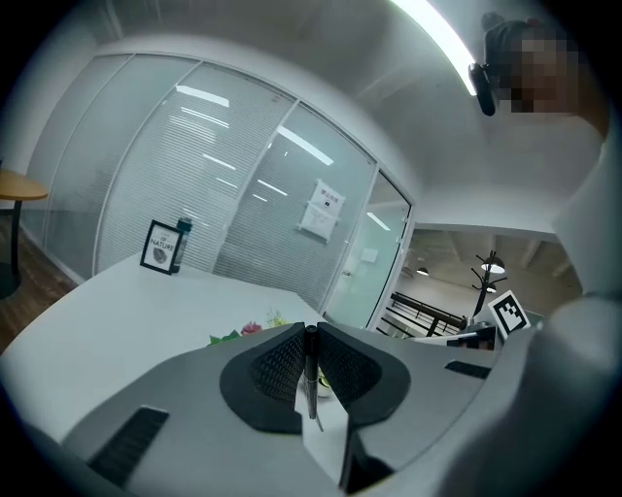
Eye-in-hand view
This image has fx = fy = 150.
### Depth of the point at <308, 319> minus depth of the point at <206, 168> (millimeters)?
-158

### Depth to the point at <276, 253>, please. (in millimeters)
1184

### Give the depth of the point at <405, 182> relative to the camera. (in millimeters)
1778

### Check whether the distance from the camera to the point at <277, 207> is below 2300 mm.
yes

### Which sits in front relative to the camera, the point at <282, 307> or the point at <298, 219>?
point at <282, 307>

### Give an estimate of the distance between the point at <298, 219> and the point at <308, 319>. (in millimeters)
809

